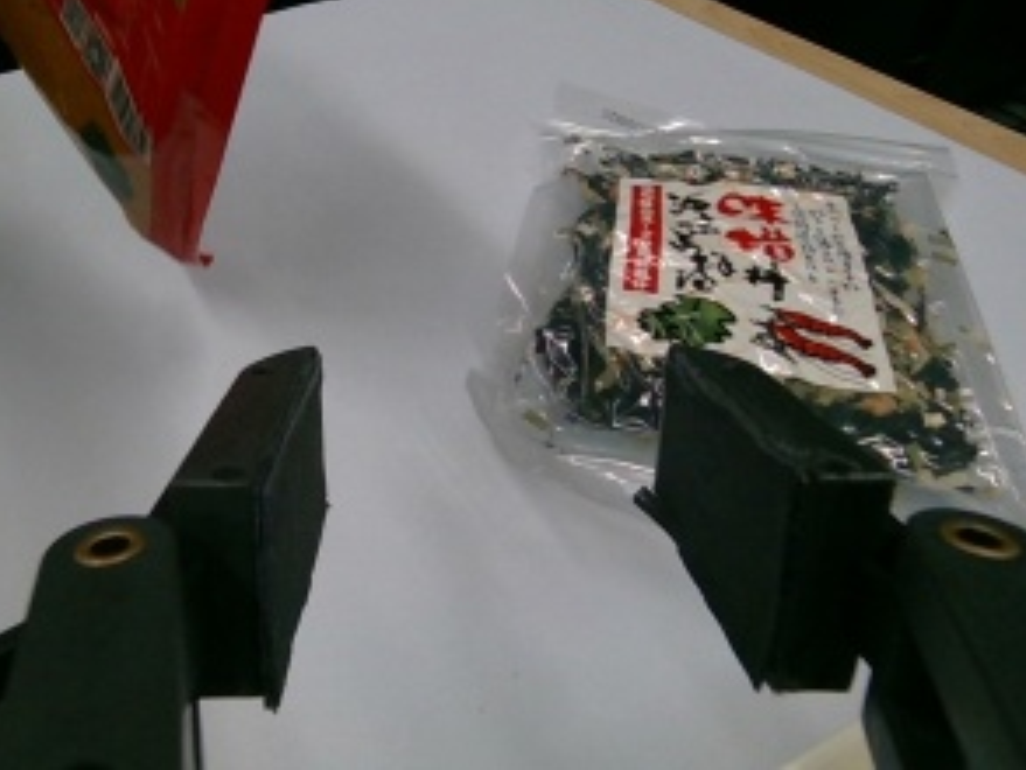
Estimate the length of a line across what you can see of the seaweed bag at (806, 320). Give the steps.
True size ~ 17.6 cm
Opposite edges: (508, 293), (986, 337)
Size in pixels = sqrt((986 - 508)**2 + (337 - 293)**2) = 480 px
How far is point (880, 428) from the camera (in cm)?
24.6
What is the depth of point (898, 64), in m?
1.465
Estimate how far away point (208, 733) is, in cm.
20.1
